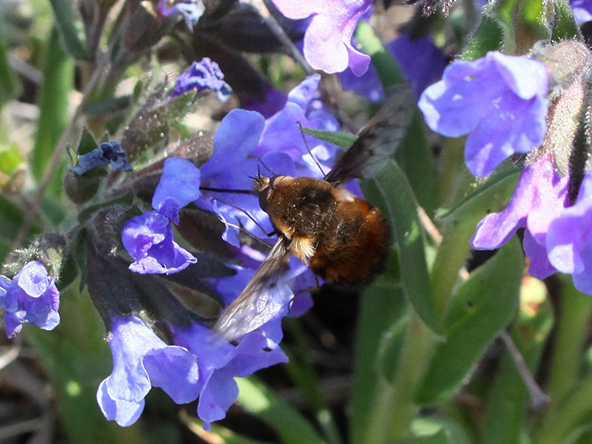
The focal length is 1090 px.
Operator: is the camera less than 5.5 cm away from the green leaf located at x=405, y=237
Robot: no
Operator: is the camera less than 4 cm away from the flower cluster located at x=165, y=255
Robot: no
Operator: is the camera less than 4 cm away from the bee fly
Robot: no
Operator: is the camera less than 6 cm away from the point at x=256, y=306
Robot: no
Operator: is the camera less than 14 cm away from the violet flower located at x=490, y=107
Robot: yes
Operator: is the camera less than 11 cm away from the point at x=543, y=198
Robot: yes
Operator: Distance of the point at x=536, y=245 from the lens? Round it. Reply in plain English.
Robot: That's 8 cm.
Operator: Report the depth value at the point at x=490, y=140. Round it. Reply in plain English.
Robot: About 8 cm.
